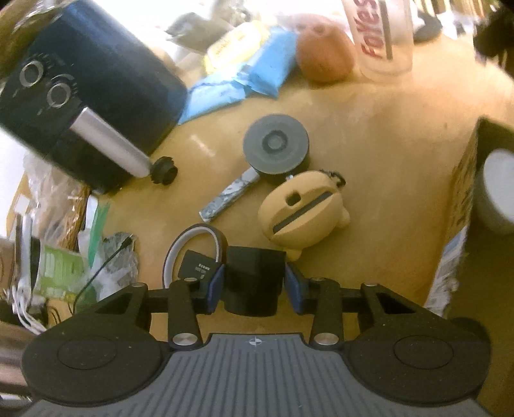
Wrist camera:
1. What would you say the width of the tan pig-shaped case is? (Unit: cm) Answer in a sentence.
The physical width of the tan pig-shaped case comes out to 7 cm.
2. The foil strip and the grey round puck: which of them is farther from the lens? Answer in a sentence.
Of the foil strip and the grey round puck, the camera is farther from the foil strip.
3. Quick one: the orange fruit or the tan pig-shaped case, which is farther out from the camera? Answer in a sentence.
Looking at the tan pig-shaped case and the orange fruit, the one further back is the orange fruit.
